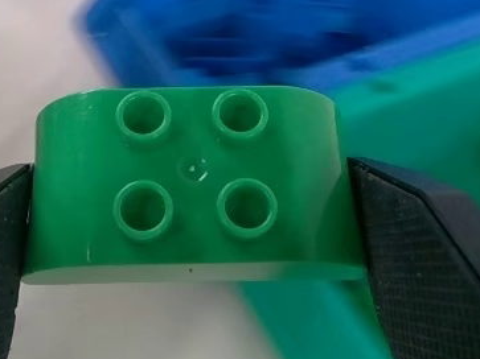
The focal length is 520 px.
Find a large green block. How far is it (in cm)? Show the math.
Pixel: (192, 182)
Endpoints: (33, 187), (345, 181)
Span in the image = √((345 − 33)² + (187 − 181)²) = 312 px
True span ≈ 5.7 cm
Depth = focal length × true span / span in the image = 520 × 5.7 / 312 = 9.5 cm
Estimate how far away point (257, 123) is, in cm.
9.3
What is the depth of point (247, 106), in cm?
9.4
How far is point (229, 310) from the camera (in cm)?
19.0
